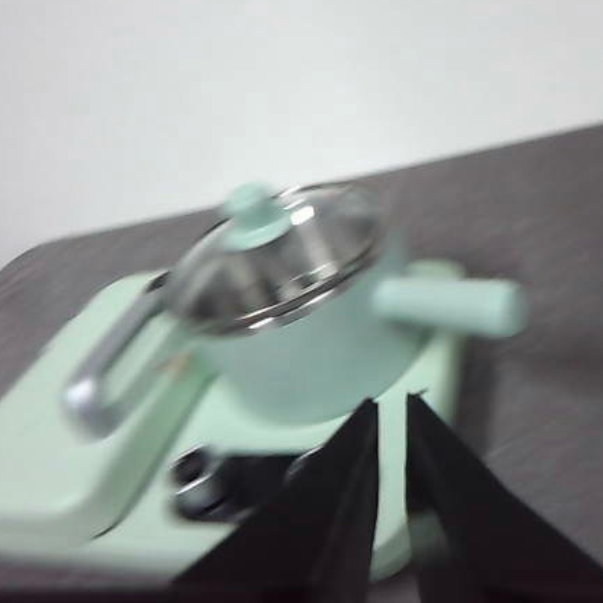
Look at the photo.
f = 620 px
Along whichever side is longest, how long is the lid?
Options: 143 mm | 250 mm | 440 mm
143 mm

How far does the camera sit from the lid?
Options: 396 mm | 714 mm
396 mm

